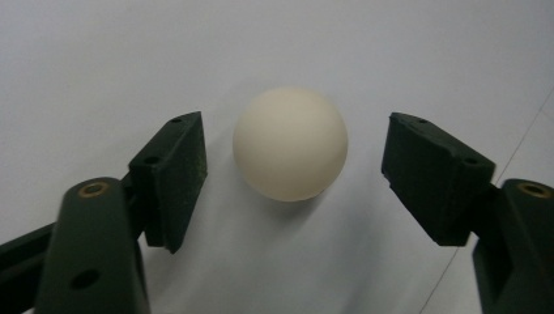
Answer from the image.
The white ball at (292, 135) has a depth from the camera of 3.3 inches.
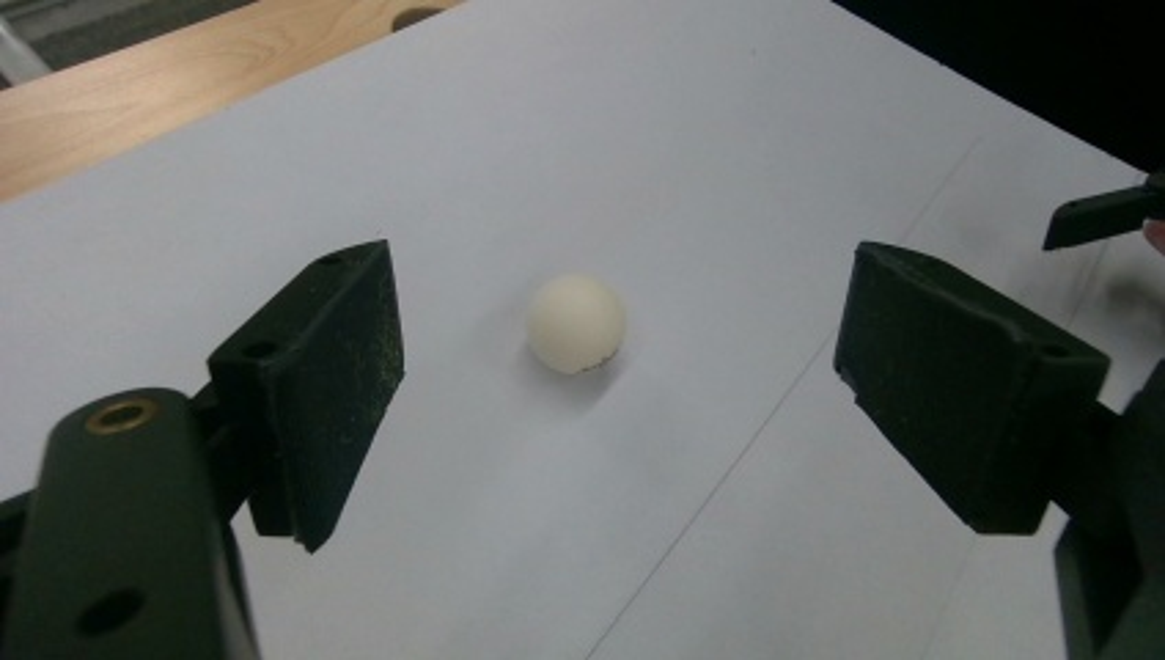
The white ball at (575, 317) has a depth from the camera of 8.9 inches.
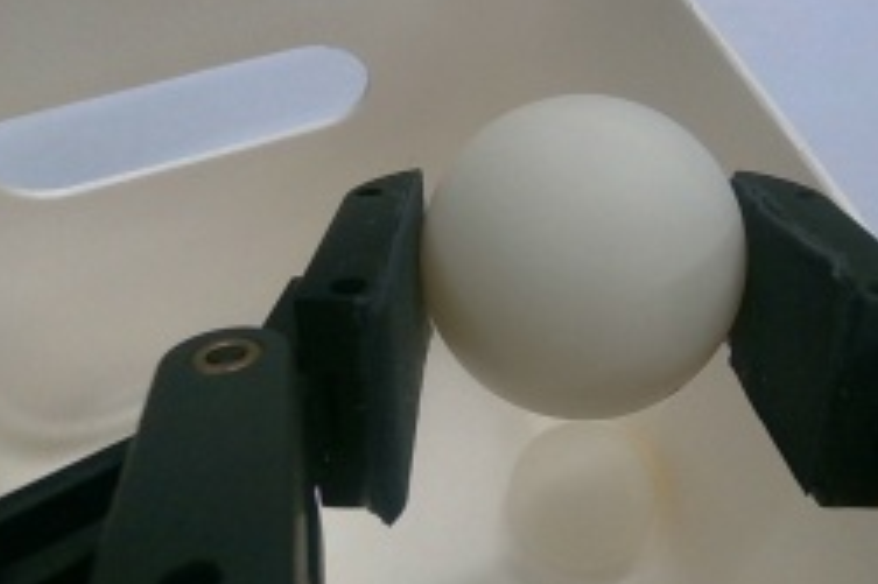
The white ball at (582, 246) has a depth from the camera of 3.8 inches.
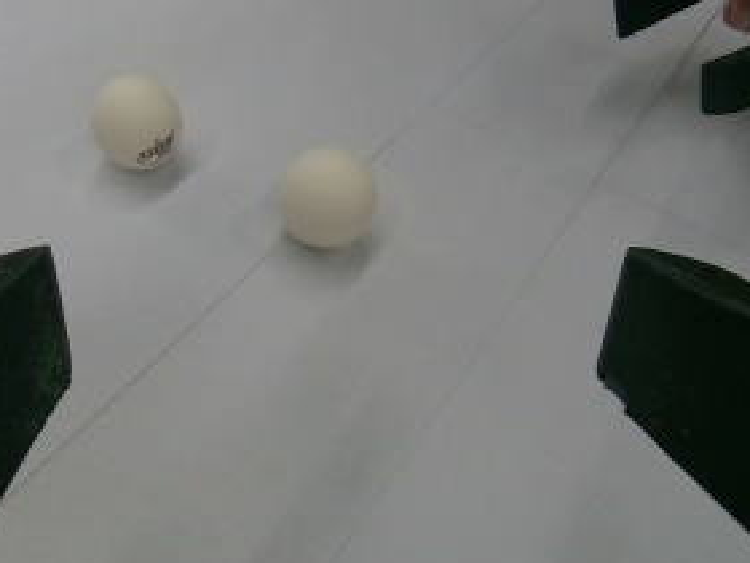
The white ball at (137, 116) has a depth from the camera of 9.6 inches.
